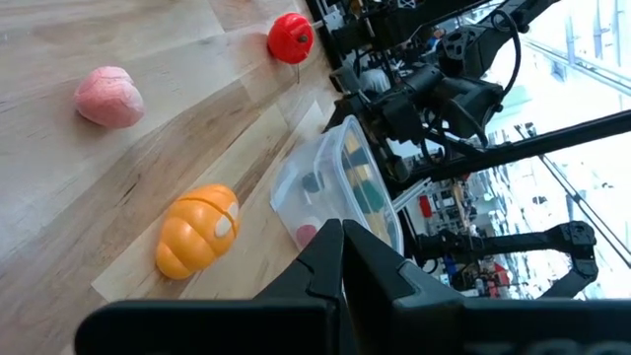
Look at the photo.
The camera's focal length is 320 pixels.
How far is the orange toy pumpkin from where the picture was taken?
=> 18.8 cm
Looking at the picture, what's the actual width of the orange toy pumpkin?
=> 4.3 cm
How long is the orange toy pumpkin, as best you can tell?
=> 6.1 cm
